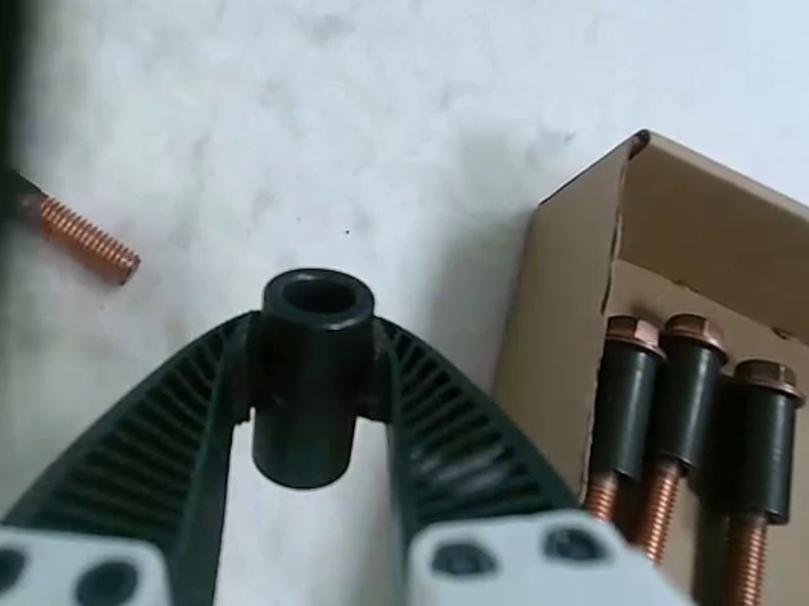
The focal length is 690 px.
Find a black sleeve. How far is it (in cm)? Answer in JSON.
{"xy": [310, 373], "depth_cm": 12.1}
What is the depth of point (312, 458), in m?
0.13
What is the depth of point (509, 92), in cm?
24.5
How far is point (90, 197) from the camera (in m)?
0.19
